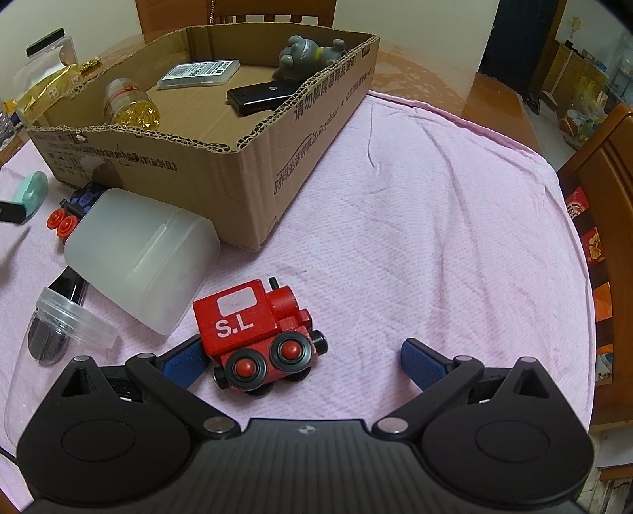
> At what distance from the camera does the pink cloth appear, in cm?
Its depth is about 18.8 cm.
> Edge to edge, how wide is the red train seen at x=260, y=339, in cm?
About 4.8 cm.
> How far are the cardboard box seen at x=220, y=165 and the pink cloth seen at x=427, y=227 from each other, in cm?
Best guess: 14.0 cm.
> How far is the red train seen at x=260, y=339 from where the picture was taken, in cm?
Roughly 12.0 cm.
